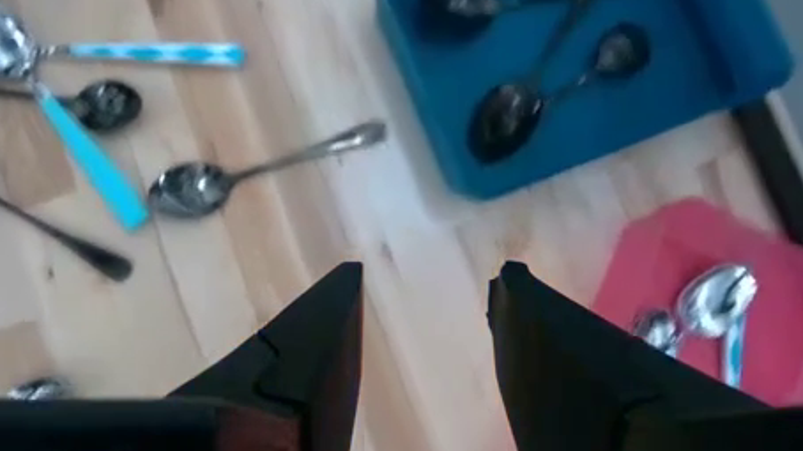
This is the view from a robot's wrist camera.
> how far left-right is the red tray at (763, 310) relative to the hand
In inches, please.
right by 11.3 inches
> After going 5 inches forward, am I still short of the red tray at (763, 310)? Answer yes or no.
yes
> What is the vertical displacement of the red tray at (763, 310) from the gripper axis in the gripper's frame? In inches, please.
down by 7.1 inches
